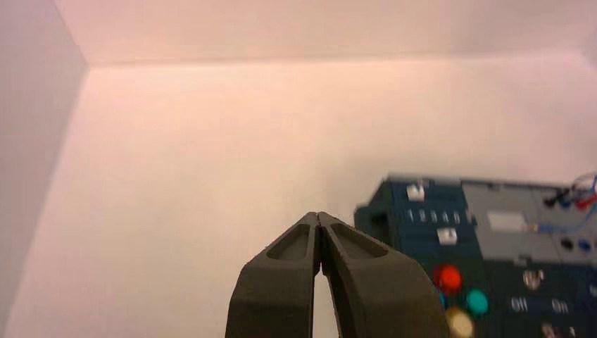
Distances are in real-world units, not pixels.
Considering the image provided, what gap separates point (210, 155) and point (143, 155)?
0.345 ft

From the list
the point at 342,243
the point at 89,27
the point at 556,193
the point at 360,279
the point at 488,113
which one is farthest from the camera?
the point at 488,113

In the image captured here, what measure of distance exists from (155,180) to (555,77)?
86.3cm

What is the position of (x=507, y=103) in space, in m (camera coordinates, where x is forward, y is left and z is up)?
(0.628, -0.437, 0.140)

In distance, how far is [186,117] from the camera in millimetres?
536

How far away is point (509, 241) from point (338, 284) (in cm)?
35.9

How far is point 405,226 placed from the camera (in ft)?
1.204

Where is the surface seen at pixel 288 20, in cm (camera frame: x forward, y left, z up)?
(57.1, 1.7, 28.3)

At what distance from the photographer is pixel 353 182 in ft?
1.620

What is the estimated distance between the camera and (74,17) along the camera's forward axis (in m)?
0.510

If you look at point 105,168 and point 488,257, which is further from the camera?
point 105,168

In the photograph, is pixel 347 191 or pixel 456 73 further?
pixel 456 73

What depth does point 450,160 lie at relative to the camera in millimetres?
534

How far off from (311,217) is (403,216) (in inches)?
10.94

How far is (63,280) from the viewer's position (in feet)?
1.252

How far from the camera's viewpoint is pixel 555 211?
398mm

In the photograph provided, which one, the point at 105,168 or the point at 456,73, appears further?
the point at 456,73

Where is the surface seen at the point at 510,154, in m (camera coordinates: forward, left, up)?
(0.553, -0.390, 0.029)

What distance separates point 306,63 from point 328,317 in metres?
0.483

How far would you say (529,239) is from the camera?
374 mm

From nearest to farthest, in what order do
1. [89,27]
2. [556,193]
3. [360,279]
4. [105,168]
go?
[360,279]
[556,193]
[105,168]
[89,27]

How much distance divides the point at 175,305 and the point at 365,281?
36.9cm

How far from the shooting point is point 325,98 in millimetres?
590
